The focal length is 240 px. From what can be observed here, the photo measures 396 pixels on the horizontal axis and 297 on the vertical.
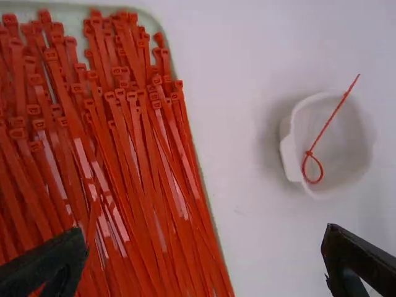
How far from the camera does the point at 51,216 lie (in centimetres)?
19.5

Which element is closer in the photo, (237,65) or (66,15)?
(66,15)

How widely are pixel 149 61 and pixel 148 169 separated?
0.112 m

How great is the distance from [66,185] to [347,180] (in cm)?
38.3

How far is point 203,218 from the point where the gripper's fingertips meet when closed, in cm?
17.7

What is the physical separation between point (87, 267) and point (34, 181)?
0.280 ft

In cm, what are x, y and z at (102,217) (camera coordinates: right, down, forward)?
(-9.0, 5.9, 21.4)

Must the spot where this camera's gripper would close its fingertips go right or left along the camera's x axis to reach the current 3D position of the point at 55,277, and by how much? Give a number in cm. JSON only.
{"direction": "left", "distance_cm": 5.0}

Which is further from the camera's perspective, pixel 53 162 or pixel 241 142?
pixel 241 142

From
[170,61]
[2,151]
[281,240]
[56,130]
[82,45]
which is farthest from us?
[281,240]

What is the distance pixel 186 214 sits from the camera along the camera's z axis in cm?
26.0

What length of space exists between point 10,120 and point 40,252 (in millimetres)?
159

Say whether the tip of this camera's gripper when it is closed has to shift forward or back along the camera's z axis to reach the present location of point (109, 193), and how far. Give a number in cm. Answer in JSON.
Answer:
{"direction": "forward", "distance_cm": 12.3}

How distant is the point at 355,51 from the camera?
487 millimetres

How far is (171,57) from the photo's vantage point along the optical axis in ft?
0.858

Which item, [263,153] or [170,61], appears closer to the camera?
[170,61]

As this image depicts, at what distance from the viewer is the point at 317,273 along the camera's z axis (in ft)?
1.231

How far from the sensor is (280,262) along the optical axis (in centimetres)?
33.7

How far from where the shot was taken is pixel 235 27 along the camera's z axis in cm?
32.8

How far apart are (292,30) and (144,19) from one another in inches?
10.03

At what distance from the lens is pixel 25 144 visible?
0.188 meters

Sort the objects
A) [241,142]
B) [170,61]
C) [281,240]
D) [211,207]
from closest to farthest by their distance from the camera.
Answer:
[170,61]
[211,207]
[241,142]
[281,240]

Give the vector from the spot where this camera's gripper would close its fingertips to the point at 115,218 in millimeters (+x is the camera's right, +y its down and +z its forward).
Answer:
(-80, 27, 123)

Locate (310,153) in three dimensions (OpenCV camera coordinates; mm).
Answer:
(168, 4, 378)

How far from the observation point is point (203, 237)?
0.874 feet

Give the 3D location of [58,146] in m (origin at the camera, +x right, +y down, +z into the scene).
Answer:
(-0.122, -0.003, 0.202)

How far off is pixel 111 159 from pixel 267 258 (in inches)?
9.66
